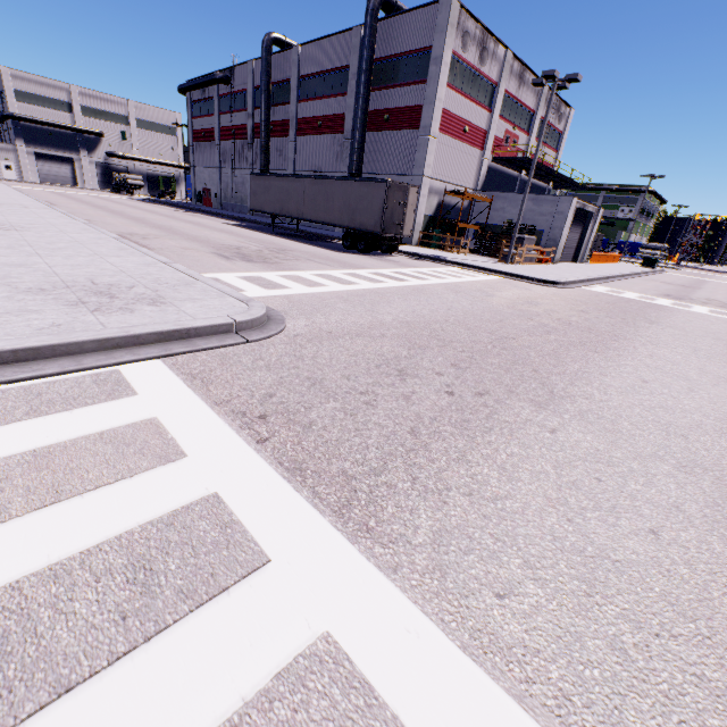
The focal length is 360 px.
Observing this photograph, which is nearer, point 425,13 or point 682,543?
point 682,543

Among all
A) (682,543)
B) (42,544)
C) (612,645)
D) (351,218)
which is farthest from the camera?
(351,218)

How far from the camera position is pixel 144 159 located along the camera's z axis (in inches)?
2628

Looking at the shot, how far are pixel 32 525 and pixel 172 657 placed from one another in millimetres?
1473

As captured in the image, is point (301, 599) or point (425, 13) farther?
point (425, 13)

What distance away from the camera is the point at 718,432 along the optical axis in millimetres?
5145

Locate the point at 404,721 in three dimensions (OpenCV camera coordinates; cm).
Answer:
(20, 174, 177)

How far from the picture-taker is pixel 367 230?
20844 millimetres

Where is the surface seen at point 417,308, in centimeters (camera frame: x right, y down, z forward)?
(148, -151, 998)

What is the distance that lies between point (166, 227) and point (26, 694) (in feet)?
78.5

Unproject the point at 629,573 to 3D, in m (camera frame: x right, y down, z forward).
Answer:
(2.01, 1.58, 2.74)

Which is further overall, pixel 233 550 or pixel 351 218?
pixel 351 218

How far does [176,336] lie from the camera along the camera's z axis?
18.4 feet

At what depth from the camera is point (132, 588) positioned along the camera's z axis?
2.19 m

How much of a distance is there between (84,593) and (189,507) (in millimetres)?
770

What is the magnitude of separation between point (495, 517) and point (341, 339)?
14.5ft

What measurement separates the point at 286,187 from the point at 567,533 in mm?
27512

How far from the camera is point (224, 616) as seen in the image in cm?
211

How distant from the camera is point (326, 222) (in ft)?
76.4

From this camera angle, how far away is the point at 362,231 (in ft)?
69.2

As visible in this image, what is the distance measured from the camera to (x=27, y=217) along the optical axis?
15.7 m

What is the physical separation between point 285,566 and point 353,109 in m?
34.9

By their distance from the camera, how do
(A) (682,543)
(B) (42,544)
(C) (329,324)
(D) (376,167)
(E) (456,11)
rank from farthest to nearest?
(D) (376,167) → (E) (456,11) → (C) (329,324) → (A) (682,543) → (B) (42,544)
